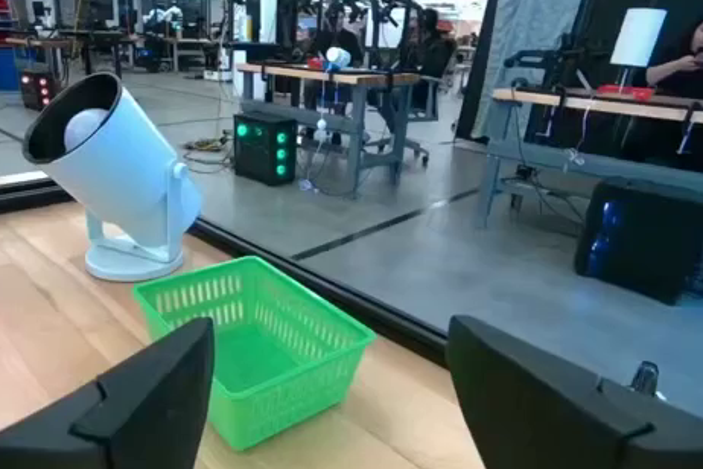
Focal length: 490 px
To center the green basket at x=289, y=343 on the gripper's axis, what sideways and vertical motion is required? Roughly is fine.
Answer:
Left by 0.01m, then down by 0.15m.
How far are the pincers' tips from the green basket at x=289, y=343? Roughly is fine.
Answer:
About 0.29m.
